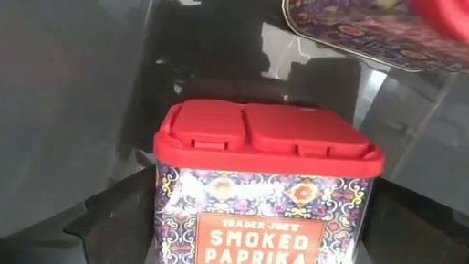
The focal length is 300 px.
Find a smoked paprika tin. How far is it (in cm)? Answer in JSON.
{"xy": [268, 166], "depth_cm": 7.7}
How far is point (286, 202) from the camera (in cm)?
8.2
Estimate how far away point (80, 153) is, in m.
0.122
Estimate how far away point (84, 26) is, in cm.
10.6
